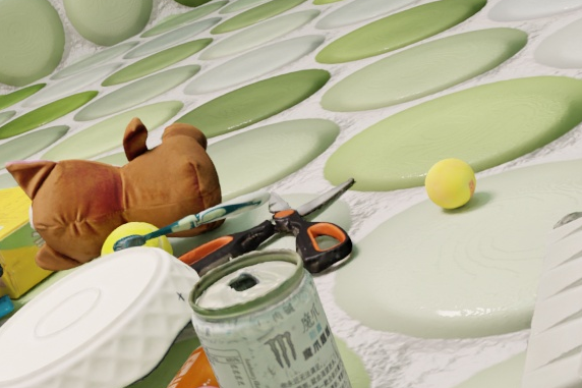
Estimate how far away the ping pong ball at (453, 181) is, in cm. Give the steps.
Edge pixels: (450, 158), (450, 209)
Actual size ≈ 4.2 cm
Size in pixels = 209 - 158 = 51 px
Focal length ≈ 930 px
Depth = focal length × actual size / size in pixels = 930 × 4.2 / 51 = 76.6 cm
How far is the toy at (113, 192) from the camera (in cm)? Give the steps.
Edge pixels: (31, 223), (210, 157)
Actual size ≈ 18.6 cm
Size in pixels = √((210 - 31)² + (223 - 157)²) = 191 px
Depth = focal length × actual size / size in pixels = 930 × 18.6 / 191 = 90.6 cm
